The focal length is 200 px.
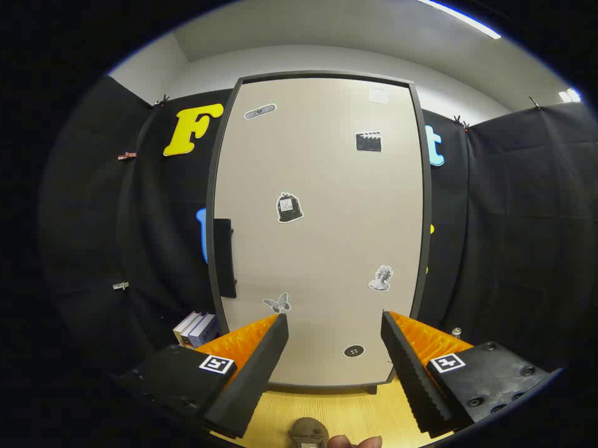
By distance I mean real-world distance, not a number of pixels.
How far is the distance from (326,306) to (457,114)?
144.0cm

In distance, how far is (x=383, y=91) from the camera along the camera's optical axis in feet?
1.04

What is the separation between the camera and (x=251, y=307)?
1.177ft

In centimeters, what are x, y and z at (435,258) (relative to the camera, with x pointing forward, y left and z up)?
(81.5, -65.0, -19.0)

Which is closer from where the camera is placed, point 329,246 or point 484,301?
point 329,246

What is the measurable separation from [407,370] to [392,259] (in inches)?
11.12

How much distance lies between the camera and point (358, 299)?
0.34 meters

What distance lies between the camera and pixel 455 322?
2.491ft

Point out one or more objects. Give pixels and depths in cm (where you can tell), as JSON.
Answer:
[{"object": "wooden floor", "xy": [355, 410]}, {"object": "shoe cabinet", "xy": [317, 230], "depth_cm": 34.0}, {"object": "dark handle", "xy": [224, 257], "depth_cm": 35.7}]

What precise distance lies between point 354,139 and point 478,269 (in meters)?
1.01

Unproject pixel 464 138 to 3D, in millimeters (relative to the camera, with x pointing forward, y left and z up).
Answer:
(769, -892, 583)

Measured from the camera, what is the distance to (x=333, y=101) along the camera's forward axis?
1.089 ft

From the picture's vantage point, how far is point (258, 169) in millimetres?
349

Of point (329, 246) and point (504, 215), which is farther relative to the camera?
point (504, 215)

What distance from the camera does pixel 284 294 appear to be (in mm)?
350

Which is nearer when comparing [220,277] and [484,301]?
[220,277]

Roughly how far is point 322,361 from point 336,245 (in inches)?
12.00

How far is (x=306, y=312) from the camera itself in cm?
34.7
